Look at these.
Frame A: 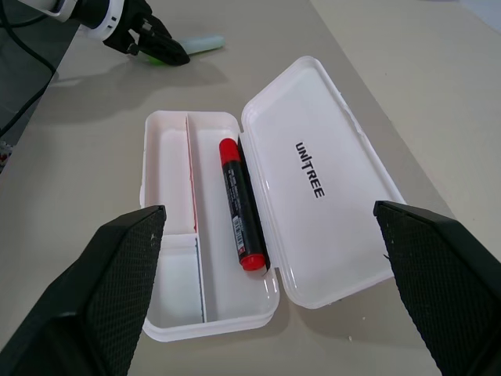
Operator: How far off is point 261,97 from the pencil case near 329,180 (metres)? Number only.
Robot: 0.119
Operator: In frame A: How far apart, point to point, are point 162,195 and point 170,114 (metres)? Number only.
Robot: 0.086
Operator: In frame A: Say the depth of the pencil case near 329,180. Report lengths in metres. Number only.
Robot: 0.213
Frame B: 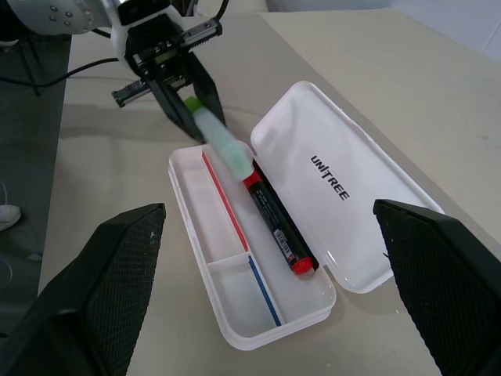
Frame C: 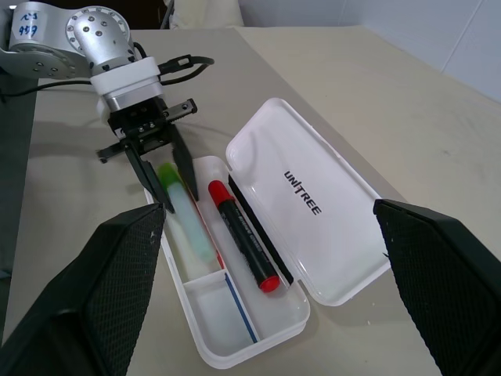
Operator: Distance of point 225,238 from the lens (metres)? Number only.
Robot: 0.284
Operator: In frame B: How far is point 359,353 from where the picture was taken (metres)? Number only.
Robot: 0.213
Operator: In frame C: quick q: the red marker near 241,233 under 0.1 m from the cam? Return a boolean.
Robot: false
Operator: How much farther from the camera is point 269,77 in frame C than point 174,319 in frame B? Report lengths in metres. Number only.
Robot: 0.291
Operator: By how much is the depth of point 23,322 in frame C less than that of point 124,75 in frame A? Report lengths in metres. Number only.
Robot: 0.296
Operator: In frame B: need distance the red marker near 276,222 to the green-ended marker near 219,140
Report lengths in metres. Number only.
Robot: 0.086
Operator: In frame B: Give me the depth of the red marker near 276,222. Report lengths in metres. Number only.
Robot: 0.265
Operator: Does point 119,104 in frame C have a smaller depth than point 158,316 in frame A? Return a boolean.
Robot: false
